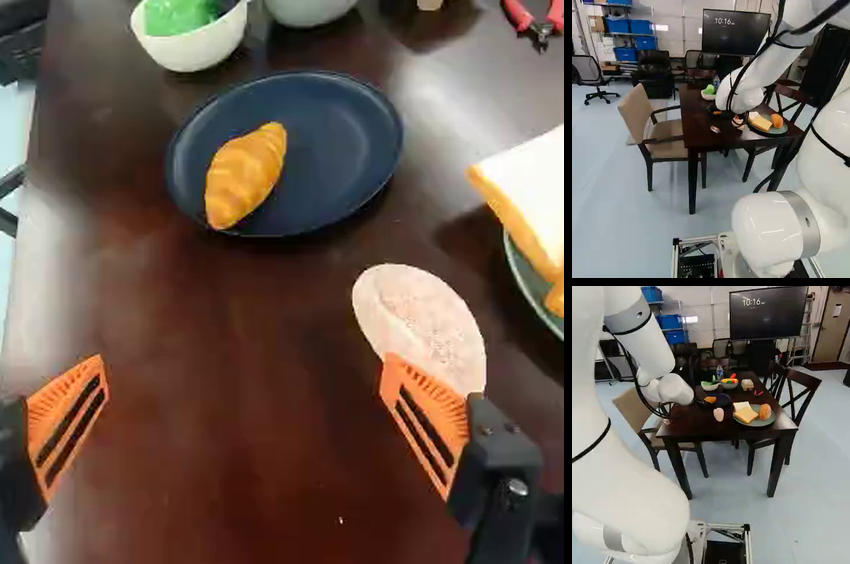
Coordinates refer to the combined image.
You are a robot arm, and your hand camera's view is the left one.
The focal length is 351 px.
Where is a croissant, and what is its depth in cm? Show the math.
Position in the image: (244, 173)
Opposite edges: (223, 146), (263, 200)
Span in the image = sqrt((263 - 223)**2 + (200 - 146)**2) = 67 px
True span ~ 6.5 cm
Depth = focal length * true span / span in the image = 351 * 6.5 / 67 = 34.1 cm
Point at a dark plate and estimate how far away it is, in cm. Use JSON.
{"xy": [350, 156], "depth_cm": 37.1}
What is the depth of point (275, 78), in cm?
44.5
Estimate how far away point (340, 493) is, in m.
0.234
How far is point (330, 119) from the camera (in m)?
0.404
